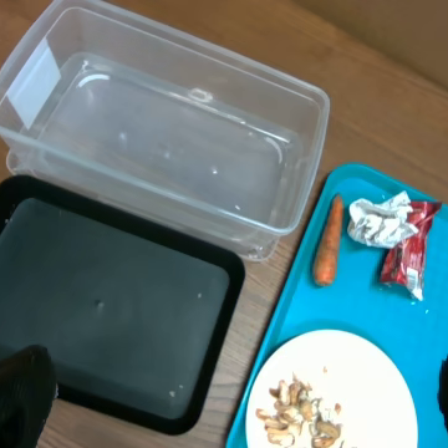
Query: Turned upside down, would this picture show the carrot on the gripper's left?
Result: Yes.
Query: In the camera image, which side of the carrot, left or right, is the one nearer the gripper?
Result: Left.
